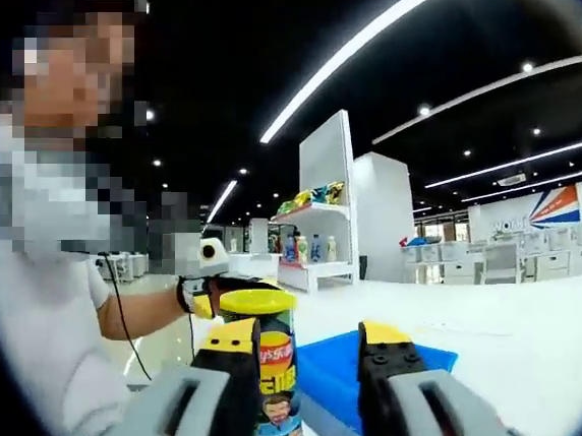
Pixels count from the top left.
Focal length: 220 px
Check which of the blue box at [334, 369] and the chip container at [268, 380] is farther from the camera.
That would be the blue box.
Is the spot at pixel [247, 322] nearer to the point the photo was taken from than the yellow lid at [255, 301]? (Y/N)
Y.
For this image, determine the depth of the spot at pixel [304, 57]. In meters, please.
About 1.800 m.
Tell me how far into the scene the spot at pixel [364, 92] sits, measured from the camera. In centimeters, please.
The depth is 228.7 cm.
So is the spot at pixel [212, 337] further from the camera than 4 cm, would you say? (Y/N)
Y.
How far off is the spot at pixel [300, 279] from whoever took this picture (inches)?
I'd estimate 49.6 in.
